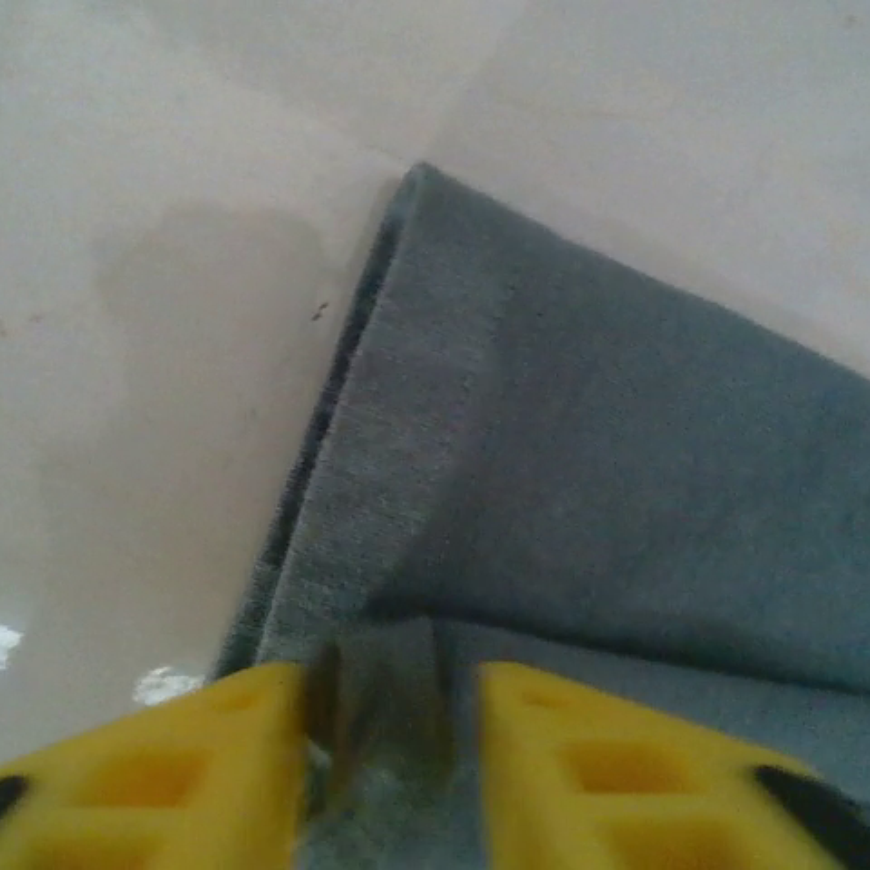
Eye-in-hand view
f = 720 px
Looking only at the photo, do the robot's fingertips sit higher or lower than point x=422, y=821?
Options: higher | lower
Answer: higher
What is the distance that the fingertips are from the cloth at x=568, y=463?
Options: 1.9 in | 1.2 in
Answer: 1.9 in
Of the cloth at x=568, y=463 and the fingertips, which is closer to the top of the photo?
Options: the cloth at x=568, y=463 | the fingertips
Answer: the cloth at x=568, y=463
